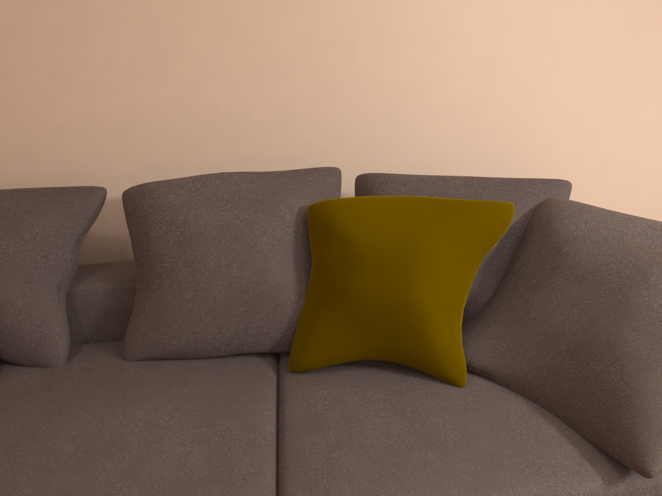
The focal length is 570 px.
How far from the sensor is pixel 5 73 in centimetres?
223

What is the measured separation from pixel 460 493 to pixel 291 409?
526 mm

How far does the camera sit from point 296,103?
7.74ft

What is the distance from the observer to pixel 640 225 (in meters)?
1.55

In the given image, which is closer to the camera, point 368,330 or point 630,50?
point 368,330

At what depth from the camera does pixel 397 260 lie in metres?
1.63

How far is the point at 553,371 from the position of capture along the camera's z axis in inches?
57.9

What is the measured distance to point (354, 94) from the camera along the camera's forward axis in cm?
237

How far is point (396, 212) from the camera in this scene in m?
1.75

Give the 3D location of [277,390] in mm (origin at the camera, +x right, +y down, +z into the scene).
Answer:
(-165, 435, 1749)

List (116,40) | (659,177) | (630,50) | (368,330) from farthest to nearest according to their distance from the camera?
(659,177)
(630,50)
(116,40)
(368,330)

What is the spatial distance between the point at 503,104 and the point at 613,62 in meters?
0.49

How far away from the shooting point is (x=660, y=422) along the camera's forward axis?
1.24m

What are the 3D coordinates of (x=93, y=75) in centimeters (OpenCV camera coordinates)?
(-94, -68, 226)

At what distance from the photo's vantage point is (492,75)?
7.85ft

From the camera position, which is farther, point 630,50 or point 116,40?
point 630,50

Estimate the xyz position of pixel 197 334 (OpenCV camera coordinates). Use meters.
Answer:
(-0.43, 0.28, 1.84)

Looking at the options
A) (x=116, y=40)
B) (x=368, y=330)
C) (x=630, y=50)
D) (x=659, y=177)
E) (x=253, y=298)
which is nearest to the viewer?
(x=368, y=330)

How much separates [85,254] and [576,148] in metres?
2.20

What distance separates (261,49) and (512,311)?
1417 mm

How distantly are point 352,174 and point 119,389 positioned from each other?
1.29 meters

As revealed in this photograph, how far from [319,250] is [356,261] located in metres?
0.16

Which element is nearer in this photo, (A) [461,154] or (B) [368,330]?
(B) [368,330]
